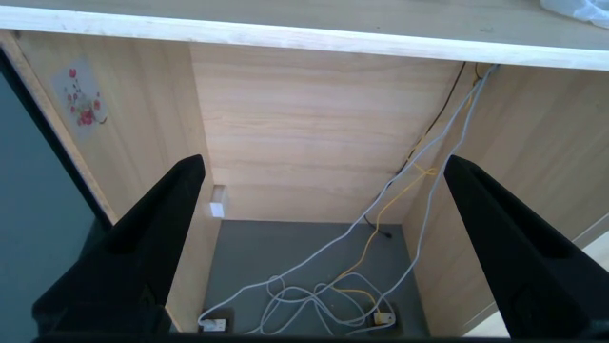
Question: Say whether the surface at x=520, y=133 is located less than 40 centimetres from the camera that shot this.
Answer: no

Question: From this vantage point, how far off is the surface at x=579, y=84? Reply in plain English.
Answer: The range from the camera to the surface at x=579, y=84 is 59.2 centimetres.

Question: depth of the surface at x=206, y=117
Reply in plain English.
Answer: From where the picture was taken, the surface at x=206, y=117 is about 91.2 centimetres away.

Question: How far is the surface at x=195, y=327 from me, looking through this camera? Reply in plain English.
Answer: The depth of the surface at x=195, y=327 is 100.7 centimetres.

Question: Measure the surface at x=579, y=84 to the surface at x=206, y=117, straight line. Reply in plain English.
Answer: Measured in 3D, the distance from the surface at x=579, y=84 to the surface at x=206, y=117 is 84.4 centimetres.

